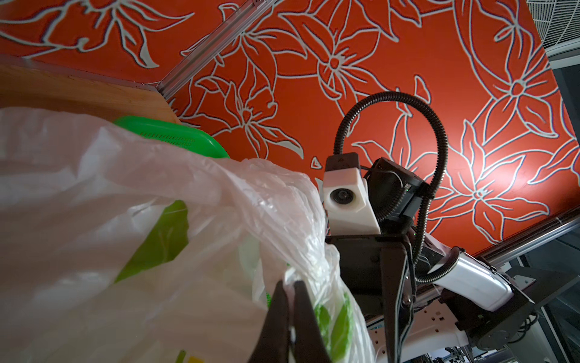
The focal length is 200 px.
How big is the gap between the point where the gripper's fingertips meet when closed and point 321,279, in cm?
1.5

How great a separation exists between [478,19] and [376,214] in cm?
68.1

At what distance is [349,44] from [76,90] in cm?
61.0

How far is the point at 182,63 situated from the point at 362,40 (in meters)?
0.512

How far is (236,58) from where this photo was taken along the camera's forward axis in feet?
1.960

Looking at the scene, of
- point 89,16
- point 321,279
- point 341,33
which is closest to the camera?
point 321,279

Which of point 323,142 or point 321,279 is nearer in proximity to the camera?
point 321,279

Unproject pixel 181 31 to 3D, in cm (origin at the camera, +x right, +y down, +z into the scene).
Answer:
(-26.7, -32.1, 48.2)

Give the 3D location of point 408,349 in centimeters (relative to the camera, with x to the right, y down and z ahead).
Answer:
(20.9, 29.6, 37.0)

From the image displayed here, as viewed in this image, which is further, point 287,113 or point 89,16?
point 287,113

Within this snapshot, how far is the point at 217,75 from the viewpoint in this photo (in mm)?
612

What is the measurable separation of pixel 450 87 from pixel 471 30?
0.137 meters

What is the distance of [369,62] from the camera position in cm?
57.6

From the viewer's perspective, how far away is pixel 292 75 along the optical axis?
598mm

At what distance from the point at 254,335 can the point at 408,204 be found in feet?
0.533

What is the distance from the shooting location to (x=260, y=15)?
0.567 metres

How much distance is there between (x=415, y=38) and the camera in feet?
1.820

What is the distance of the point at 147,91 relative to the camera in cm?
51.3

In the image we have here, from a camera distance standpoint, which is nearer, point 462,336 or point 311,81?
point 462,336

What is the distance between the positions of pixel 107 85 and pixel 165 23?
0.556 feet

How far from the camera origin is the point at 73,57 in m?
0.365

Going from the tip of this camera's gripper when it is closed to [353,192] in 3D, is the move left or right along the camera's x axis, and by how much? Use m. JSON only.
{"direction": "right", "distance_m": 0.051}

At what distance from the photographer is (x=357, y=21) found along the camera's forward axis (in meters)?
0.555

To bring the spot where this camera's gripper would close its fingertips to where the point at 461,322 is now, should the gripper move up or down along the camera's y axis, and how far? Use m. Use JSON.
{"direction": "down", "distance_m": 0.184}

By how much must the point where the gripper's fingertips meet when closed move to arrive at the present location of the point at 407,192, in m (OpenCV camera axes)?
(0.103, -0.036, 0.089)

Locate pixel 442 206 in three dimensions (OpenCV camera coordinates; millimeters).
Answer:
(482, 94, 657)

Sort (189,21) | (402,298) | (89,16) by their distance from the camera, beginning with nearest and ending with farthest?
1. (402,298)
2. (89,16)
3. (189,21)
